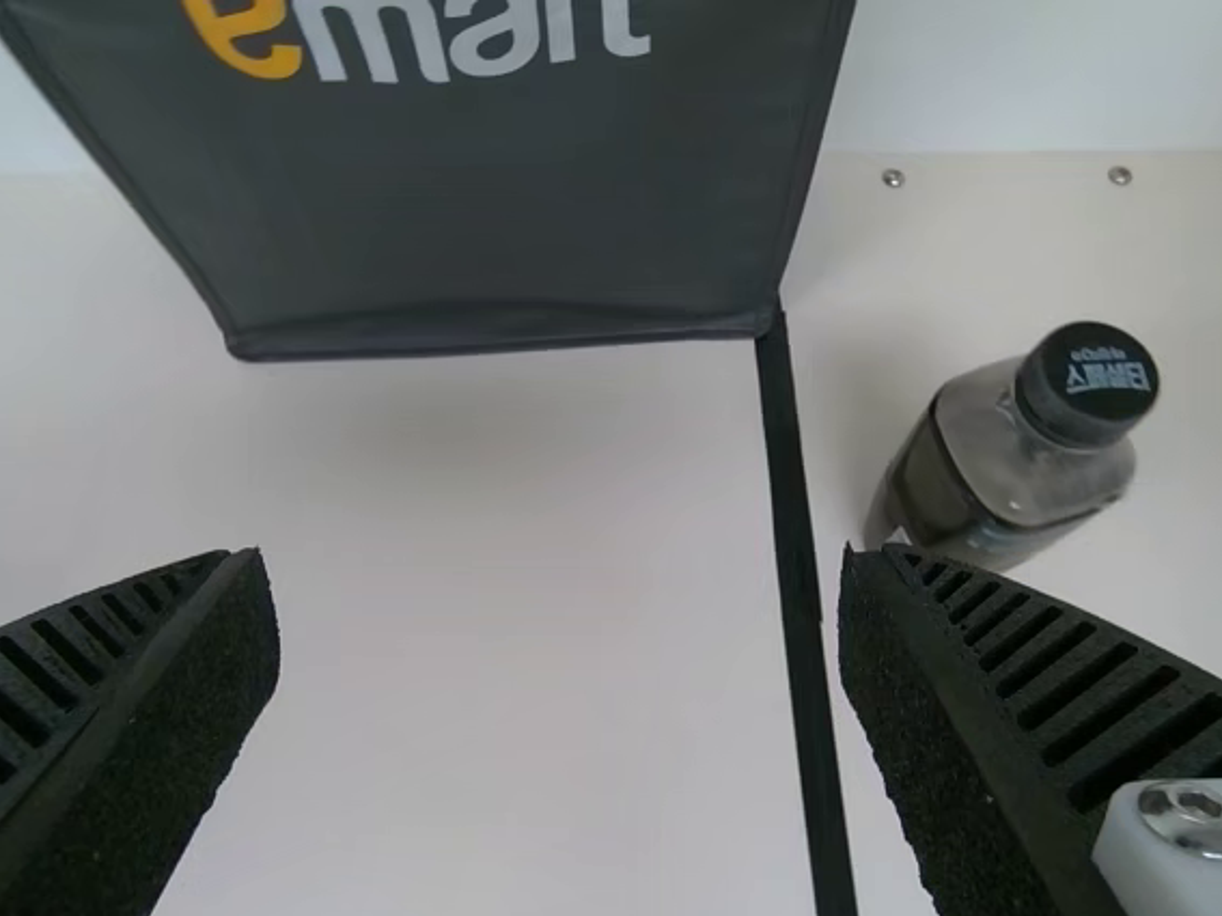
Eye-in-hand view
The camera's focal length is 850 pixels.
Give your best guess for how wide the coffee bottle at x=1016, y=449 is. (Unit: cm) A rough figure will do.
7 cm or so.
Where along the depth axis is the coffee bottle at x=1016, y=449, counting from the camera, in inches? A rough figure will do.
The camera is 12 in from the coffee bottle at x=1016, y=449.
